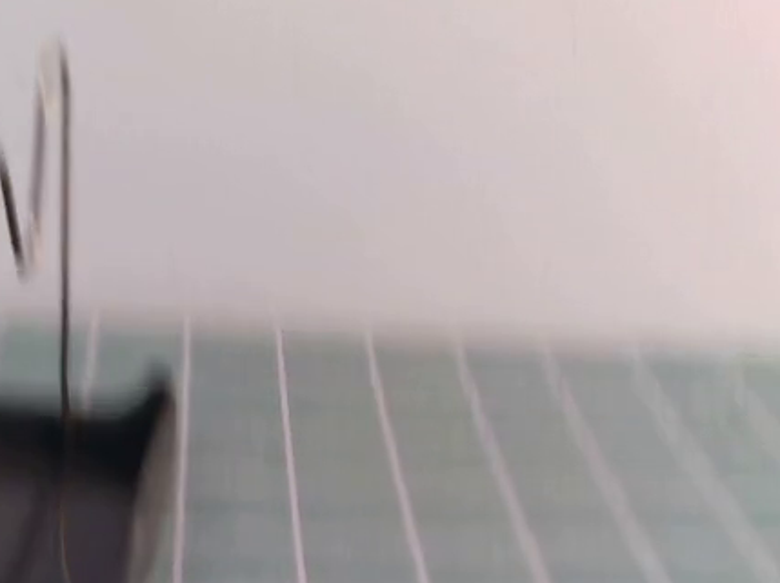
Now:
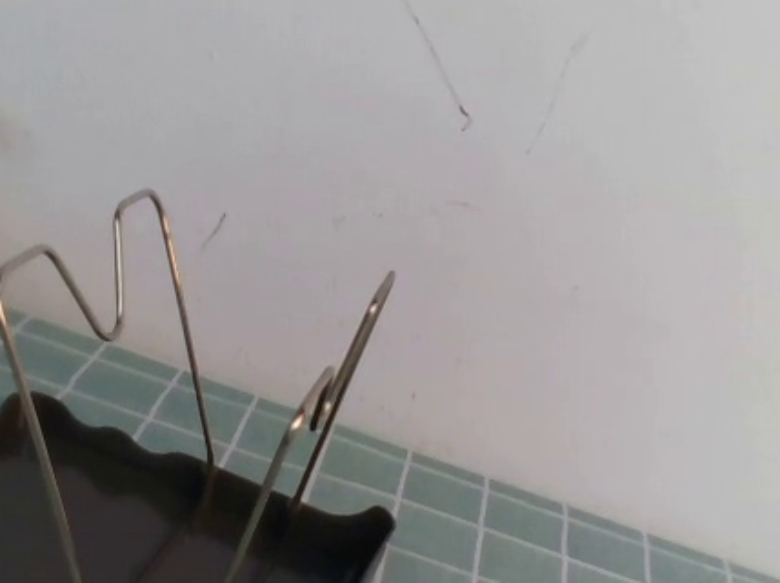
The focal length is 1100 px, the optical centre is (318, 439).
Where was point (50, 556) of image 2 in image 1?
out of view
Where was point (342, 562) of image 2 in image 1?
[139, 466]
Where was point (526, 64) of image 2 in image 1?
out of view
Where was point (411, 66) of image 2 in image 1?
out of view
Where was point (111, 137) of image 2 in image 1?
out of view
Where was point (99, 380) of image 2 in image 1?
out of view
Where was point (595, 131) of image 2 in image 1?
out of view
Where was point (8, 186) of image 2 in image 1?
out of view
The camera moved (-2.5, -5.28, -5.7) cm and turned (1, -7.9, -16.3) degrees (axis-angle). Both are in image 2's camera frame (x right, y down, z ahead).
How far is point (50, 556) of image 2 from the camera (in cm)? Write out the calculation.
Same point in image 1: out of view, so can't triangulate
Depth: about 48.4 cm
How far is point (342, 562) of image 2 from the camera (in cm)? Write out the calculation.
Same point in image 1: (139, 466)
Lens distortion: small
With the camera's turn undone = (139, 466) rotated by (-1, 7.9, 16.3) degrees = (287, 455)
Shift in y = 455 - 562 = -107 px
Pixels from centre = 455 - 439 = 16 px
Depth = (focal length * move down - pixels from centre * move ahead) / shift = (1100 * (-5.28) - 16 * (-5.7)) / (-107) = (-5808 - (-91.2)) / (-107) = -5716.8 / (-107) = 53.4 cm
